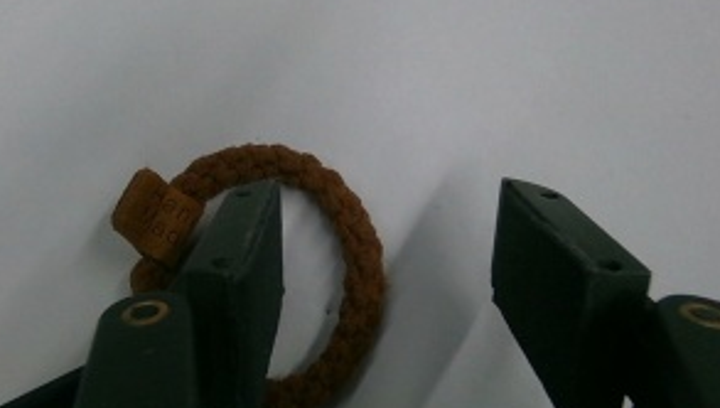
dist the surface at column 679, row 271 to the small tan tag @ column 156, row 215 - 12 cm.
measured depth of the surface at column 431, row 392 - 12 cm.
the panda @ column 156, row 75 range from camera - Not in frame.
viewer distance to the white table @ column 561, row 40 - 14 cm.
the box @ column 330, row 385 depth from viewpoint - Not in frame.
